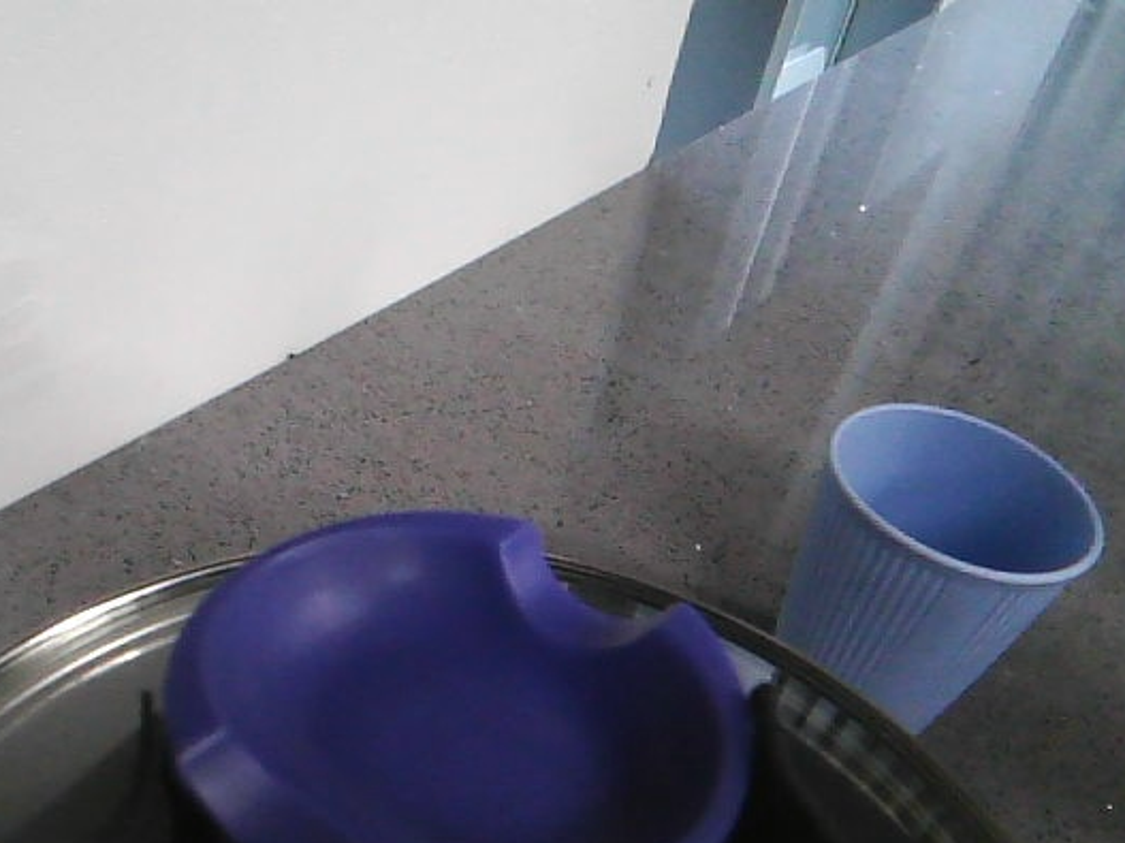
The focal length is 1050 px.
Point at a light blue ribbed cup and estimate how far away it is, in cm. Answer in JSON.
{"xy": [946, 534], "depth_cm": 36.1}
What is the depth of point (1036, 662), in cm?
40.6
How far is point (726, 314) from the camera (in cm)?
57.6
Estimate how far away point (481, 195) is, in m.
0.57
